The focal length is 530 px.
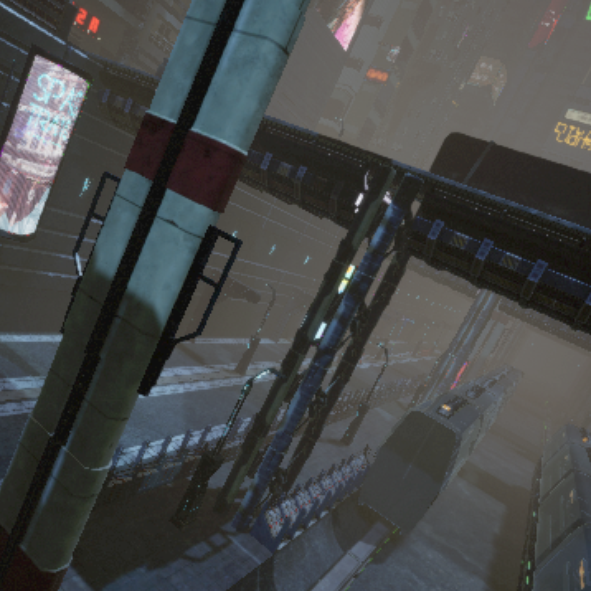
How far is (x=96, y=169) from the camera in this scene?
22.4 meters

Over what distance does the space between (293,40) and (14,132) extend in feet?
46.4

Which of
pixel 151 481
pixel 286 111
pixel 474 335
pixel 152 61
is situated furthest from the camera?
pixel 286 111

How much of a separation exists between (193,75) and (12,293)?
1634 centimetres

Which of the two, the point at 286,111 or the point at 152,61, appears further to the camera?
the point at 286,111

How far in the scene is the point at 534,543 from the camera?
23.0 m

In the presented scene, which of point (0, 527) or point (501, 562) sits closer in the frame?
point (0, 527)

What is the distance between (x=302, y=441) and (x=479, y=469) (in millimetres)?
26769

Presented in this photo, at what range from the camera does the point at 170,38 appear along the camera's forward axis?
39.3 meters

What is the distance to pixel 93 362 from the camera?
992cm

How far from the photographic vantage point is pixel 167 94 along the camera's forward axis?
952 centimetres

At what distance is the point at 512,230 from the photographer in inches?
542

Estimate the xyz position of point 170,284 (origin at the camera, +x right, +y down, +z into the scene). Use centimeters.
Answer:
(-227, -18, 930)

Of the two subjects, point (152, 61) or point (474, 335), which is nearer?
point (152, 61)

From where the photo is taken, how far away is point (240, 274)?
3607 cm

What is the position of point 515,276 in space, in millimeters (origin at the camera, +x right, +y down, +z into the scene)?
(5513, -451, 14089)

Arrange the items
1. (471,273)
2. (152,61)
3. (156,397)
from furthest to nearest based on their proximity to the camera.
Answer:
(152,61), (156,397), (471,273)

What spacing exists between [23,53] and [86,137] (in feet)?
13.8

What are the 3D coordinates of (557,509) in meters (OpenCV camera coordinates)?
(12.19, 10.15, 25.98)

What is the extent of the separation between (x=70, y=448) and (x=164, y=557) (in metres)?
5.68

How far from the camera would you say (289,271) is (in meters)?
42.9

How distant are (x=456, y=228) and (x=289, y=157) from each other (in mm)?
5552

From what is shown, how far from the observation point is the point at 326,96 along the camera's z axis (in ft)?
185
